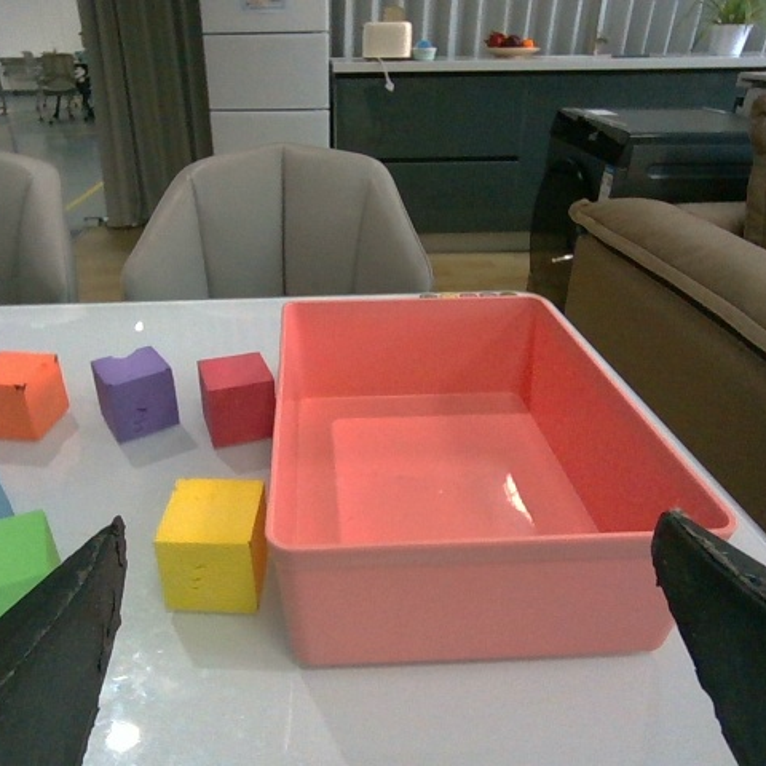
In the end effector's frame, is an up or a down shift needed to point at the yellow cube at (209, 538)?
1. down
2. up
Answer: 1.
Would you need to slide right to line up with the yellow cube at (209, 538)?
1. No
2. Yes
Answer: 1.
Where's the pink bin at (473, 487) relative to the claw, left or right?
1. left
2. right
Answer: 2.
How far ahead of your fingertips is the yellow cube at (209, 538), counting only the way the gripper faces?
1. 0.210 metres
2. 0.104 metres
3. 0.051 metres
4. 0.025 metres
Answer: 1.
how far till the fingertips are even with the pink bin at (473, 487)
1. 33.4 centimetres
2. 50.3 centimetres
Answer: 1.
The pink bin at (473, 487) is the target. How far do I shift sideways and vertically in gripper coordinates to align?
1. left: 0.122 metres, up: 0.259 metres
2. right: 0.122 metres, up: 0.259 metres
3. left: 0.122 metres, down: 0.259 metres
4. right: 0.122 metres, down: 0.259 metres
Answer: 4.
